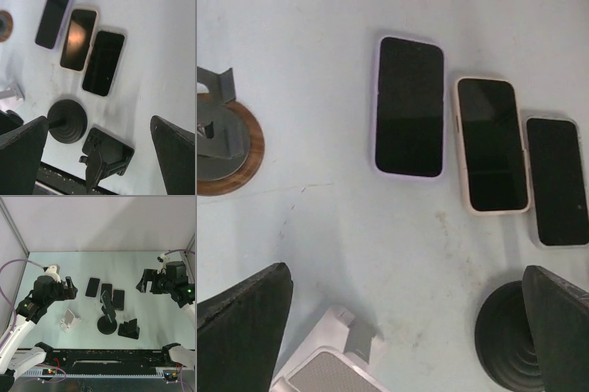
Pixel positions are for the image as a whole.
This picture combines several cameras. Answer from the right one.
The physical length of the dark phone located at (558,182) comes to roughly 14.4 centimeters.
The actual length of the cream-cased phone located at (491,143) is close to 15.0 centimeters.
Comparing how far the lilac-cased phone located at (409,106) and the small white stand located at (329,391) are from the camera, the farther is the lilac-cased phone.
